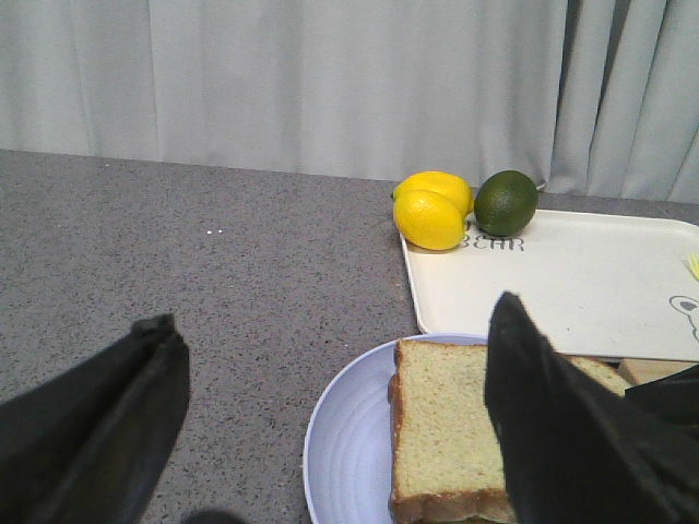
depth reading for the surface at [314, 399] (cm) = 37.8
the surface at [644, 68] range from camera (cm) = 66.7
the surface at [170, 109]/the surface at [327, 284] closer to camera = surface at [327, 284]
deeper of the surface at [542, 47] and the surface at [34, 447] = surface at [542, 47]
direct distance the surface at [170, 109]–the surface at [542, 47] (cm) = 46.3
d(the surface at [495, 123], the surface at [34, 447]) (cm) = 70.5
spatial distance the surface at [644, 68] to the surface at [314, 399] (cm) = 58.3
